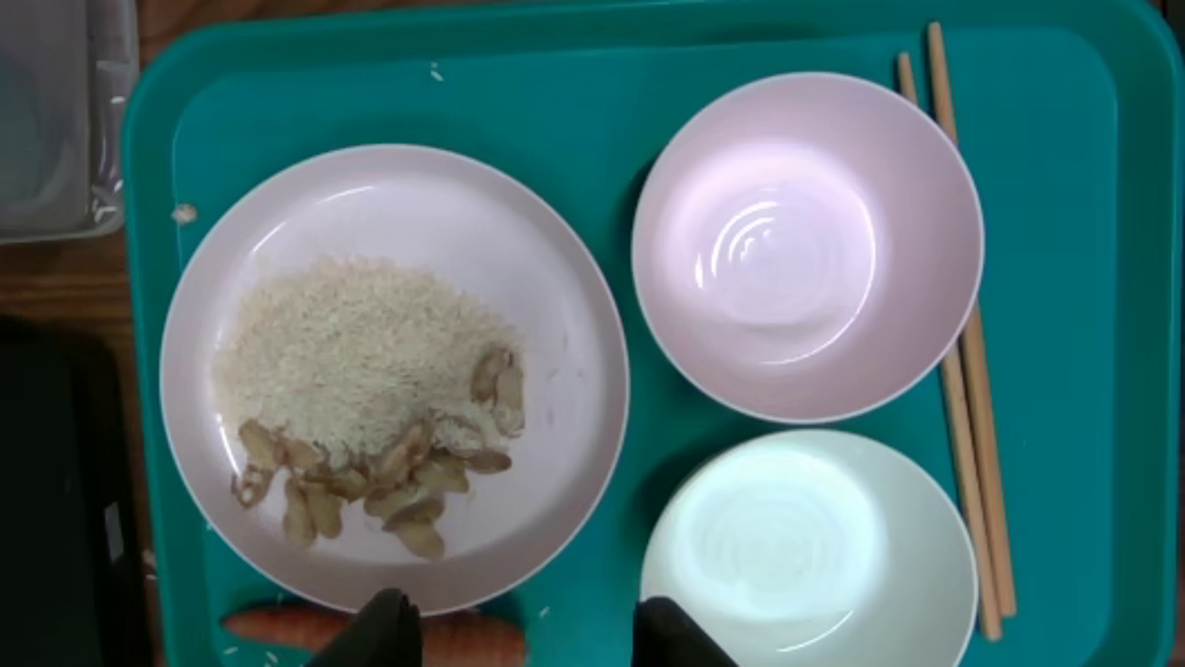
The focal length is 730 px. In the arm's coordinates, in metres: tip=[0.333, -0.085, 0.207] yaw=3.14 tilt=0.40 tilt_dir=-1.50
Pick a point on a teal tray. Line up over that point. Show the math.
Teal tray: at (577, 77)
Where the gripper would land: (540, 423)
Gap right in the picture ≈ 0.014 m
Gap up in the picture ≈ 0.141 m
Picture right, in the arm's axes = (cos(yaw), sin(yaw)) = (cos(3.14), sin(3.14)) = (-1.000, 0.002)
Picture up, in the arm's axes = (-sin(yaw), cos(yaw)) = (-0.002, -1.000)
Move = gap right · picture right + gap up · picture up = 0.014 · (-1.000, 0.002) + 0.141 · (-0.002, -1.000) = (-0.014, -0.141) m
Goal = tip + move = (0.333, -0.085) + (-0.014, -0.141) = (0.319, -0.226) m
Length of the move = √((-0.014)² + (-0.141)²) = 0.142 m
Lined up before moving (within 0.02 m)? 0.142 ≥ 0.02, so no
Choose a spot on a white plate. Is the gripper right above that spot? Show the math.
White plate: at (414, 207)
Where the gripper would land: (540, 423)
Gap right in the picture ≈ -0.051 m
Gap up in the picture ≈ 0.088 m
Picture right, in the arm's axes = (cos(yaw), sin(yaw)) = (cos(3.14), sin(3.14)) = (-1.000, 0.002)
Picture up, in the arm's axes = (-sin(yaw), cos(yaw)) = (-0.002, -1.000)
Move = gap right · picture right + gap up · picture up = -0.051 · (-1.000, 0.002) + 0.088 · (-0.002, -1.000) = (0.051, -0.088) m
Goal = tip + move = (0.333, -0.085) + (0.051, -0.088) = (0.384, -0.173) m
Length of the move = √(0.051² + (-0.088)²) = 0.102 m
Lined up (within 0.02 m)? 0.102 ≥ 0.02, so no
